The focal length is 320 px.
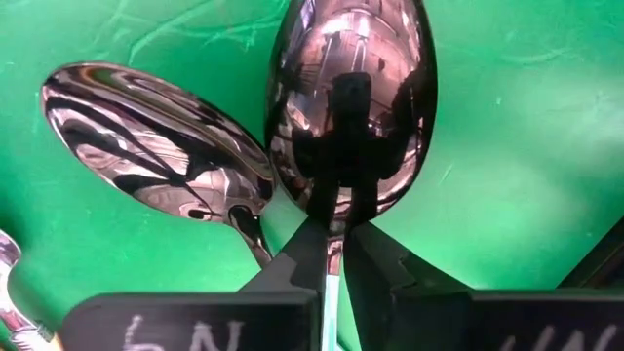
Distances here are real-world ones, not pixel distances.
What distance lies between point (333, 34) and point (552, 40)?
0.059m

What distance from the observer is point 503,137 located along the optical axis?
9.6cm

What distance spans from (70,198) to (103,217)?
0.039 feet

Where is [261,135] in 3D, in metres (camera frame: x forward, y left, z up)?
(0.096, 0.015, 0.012)

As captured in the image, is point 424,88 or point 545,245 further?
point 545,245

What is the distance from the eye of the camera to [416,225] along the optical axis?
4.47 inches

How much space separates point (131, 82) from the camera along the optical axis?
0.079 m

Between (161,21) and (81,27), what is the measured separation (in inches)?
0.82

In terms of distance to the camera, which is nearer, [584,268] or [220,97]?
[220,97]

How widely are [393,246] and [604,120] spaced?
0.248 feet

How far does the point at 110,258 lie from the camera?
122 mm

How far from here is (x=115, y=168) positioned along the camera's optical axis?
86 mm

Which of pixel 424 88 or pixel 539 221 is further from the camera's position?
pixel 539 221

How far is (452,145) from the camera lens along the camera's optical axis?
0.097 m

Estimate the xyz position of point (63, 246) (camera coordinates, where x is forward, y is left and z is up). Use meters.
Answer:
(0.118, 0.093, -0.027)

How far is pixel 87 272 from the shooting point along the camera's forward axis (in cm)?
12.6

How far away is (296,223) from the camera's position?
111mm

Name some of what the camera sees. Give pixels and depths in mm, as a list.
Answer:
- orange-handled spoon [156,146]: 83 mm
